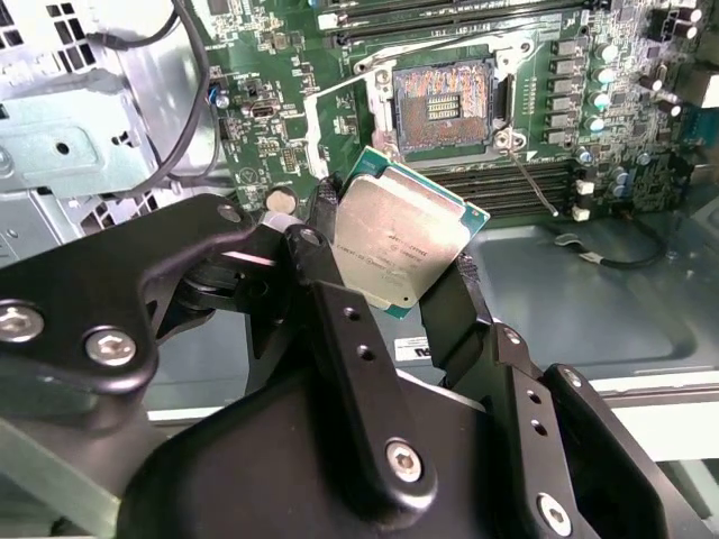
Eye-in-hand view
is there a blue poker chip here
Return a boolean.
false
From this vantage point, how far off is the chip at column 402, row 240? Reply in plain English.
Roughly 0.144 m.
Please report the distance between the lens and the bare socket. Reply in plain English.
0.270 m from the camera.
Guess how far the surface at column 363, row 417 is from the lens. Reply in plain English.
Close to 0.066 m.
